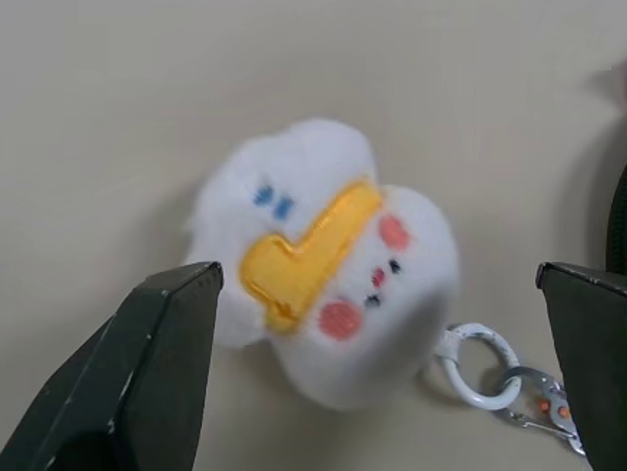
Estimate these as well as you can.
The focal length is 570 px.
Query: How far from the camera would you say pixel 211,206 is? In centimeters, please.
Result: Approximately 12.1 cm.
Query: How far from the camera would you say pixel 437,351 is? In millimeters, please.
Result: 129 mm or so.
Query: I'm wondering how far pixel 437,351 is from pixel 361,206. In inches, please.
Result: They're about 1.5 in apart.
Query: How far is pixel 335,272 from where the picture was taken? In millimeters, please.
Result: Maybe 115 mm.
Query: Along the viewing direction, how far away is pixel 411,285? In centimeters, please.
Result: Approximately 11.8 cm.
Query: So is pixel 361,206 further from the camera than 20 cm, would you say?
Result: No.
